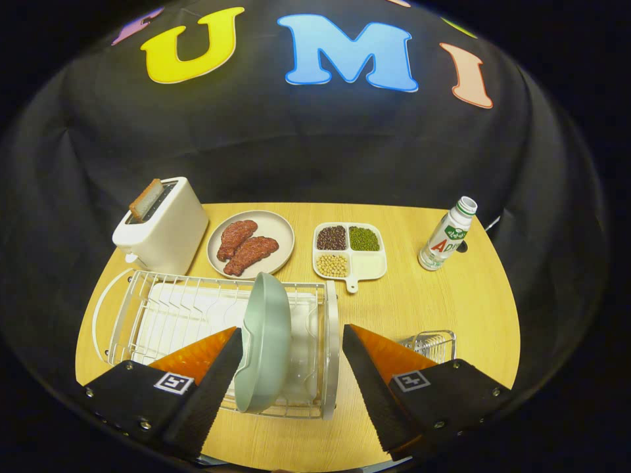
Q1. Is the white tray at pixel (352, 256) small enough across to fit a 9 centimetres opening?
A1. no

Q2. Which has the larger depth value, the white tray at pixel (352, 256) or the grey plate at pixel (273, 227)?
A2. Looks like the grey plate.

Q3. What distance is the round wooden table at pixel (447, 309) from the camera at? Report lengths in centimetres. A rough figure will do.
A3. Depth: 34 centimetres.

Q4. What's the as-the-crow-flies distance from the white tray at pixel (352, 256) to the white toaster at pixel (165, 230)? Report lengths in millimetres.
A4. About 381 millimetres apart.

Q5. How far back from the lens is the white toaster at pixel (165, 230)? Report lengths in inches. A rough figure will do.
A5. The depth is 14 inches.

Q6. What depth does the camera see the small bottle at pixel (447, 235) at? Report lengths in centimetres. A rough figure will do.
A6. Depth: 32 centimetres.

